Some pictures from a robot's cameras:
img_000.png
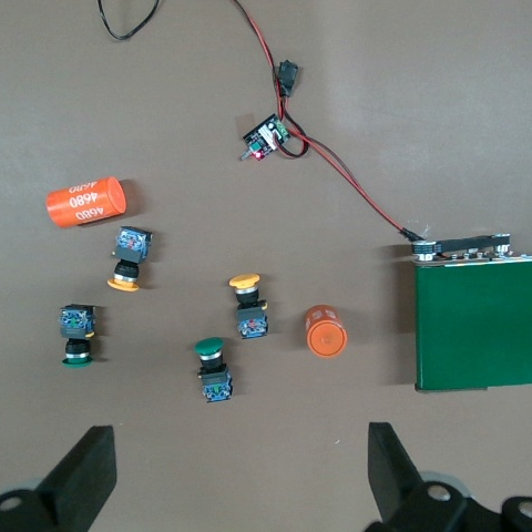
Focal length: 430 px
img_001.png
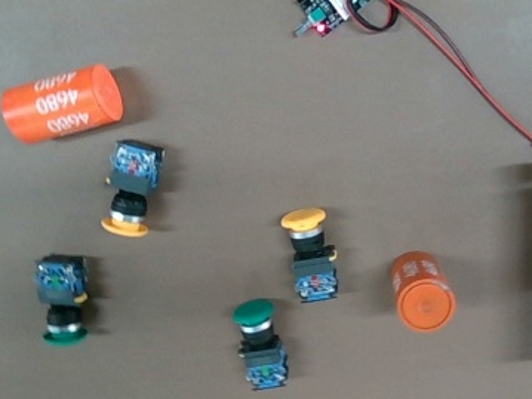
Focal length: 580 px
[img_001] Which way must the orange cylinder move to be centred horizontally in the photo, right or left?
right

